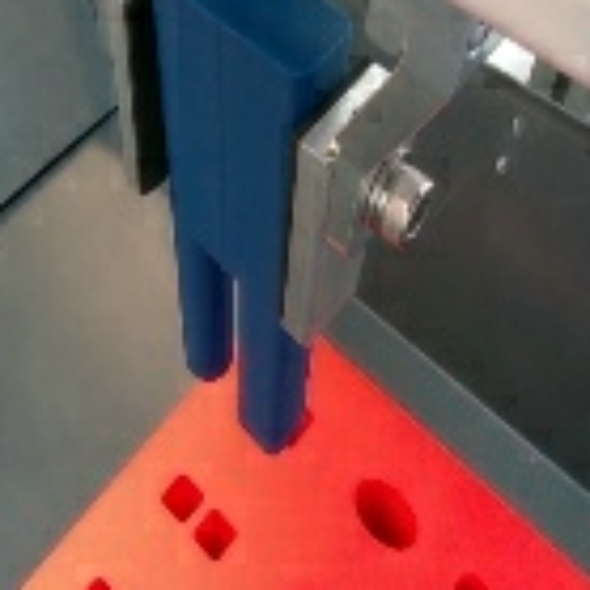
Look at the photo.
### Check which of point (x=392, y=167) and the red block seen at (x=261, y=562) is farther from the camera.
red block seen at (x=261, y=562)

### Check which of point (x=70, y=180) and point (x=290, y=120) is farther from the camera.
point (x=70, y=180)

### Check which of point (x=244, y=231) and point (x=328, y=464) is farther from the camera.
point (x=328, y=464)

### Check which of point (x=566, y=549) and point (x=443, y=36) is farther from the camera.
point (x=566, y=549)

